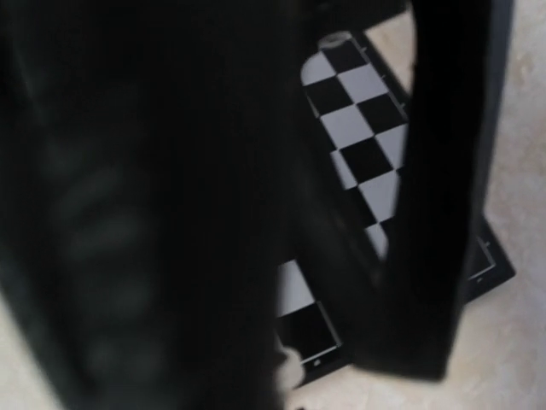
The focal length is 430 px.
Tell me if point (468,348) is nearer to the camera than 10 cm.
no

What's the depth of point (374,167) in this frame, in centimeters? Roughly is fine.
approximately 32 cm

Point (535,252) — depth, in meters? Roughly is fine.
approximately 0.31 m

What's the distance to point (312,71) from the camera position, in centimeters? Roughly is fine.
approximately 35 cm

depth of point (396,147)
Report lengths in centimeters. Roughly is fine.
approximately 32 cm

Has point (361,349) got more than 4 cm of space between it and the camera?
yes

